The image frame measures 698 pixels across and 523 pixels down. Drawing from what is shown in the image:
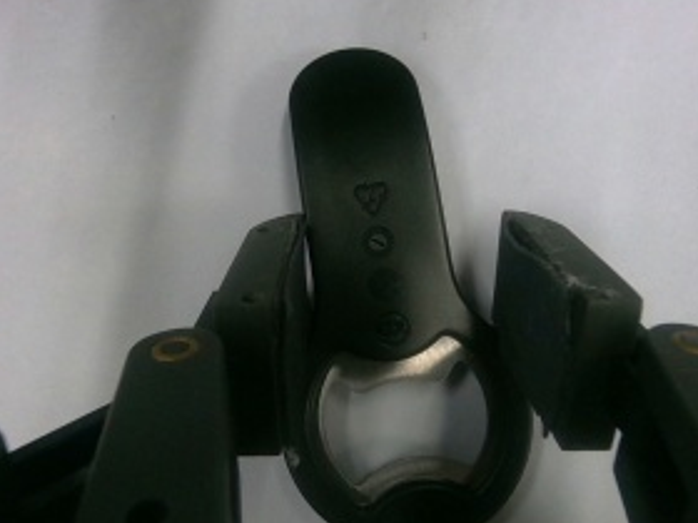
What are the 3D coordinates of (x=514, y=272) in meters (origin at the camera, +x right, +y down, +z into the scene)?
(0.026, 0.002, 0.083)

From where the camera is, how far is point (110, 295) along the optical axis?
0.11 meters

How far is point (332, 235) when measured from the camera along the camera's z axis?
9.4 centimetres

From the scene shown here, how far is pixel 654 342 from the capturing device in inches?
2.46

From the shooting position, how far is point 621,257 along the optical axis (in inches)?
4.37

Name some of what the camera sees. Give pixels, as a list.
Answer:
- steel-lined ring (410, 509)

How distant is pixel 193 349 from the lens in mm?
67

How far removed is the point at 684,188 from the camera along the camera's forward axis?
11.3cm

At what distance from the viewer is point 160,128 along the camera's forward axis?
0.12 meters

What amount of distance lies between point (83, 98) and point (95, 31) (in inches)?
0.64

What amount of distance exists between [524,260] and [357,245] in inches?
1.13

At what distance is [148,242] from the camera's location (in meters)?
0.12

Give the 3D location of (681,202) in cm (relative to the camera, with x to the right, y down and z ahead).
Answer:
(7.1, -1.2, 11.3)

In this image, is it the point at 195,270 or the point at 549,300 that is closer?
the point at 549,300

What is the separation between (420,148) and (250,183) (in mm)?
39

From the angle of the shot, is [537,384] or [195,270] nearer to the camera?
[537,384]

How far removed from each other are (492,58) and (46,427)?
0.398ft
